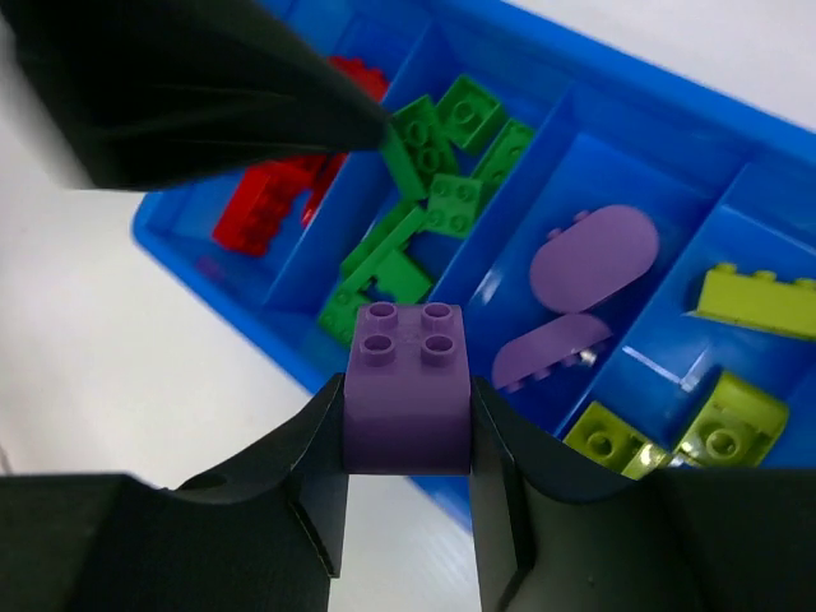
- I need the purple brick at x=406, y=415 at the blue tray at x=721, y=172. Do I move it left or right in the picture?
= right
- Regarding the picture, is the yellow brick at x=757, y=302 down or up from the purple brick at x=406, y=415?
= up
- Should the green brick at x=472, y=115 go down or up in the frame in order to reach the purple brick at x=406, y=415?
= down
